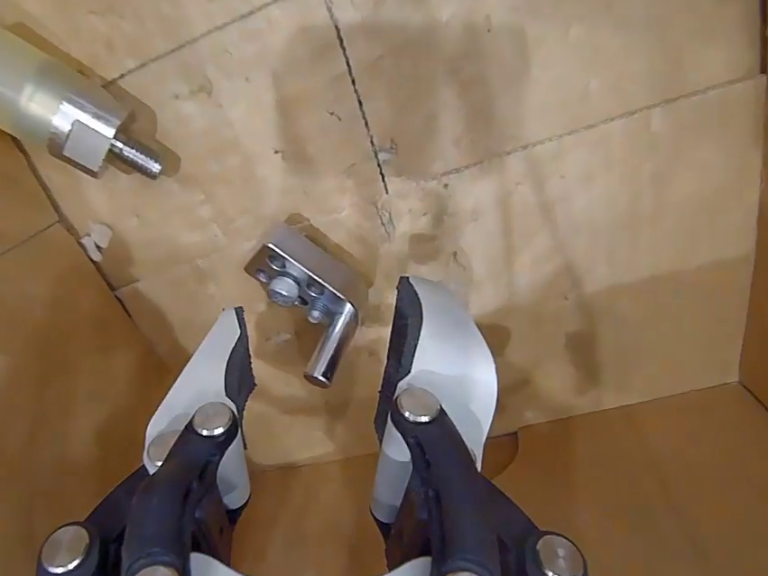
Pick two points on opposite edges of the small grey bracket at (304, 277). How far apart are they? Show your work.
Actual size ≈ 4.4 cm
Endpoints: (277, 227), (345, 349)
Apparent size = √((345 − 277)² + (349 − 227)²) = 140 px
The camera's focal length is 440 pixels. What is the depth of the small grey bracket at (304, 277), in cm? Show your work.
Distance from the camera = focal length × actual size ÷ apparent size = 440 × 4.4 ÷ 140 = 13.8 cm
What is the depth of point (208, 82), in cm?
12.7
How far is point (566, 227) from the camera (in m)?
0.137
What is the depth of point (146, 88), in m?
0.129
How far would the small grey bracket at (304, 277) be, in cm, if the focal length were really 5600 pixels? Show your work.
Distance from the camera = focal length × actual size ÷ apparent size = 5600 × 4.4 ÷ 140 = 176.0 cm
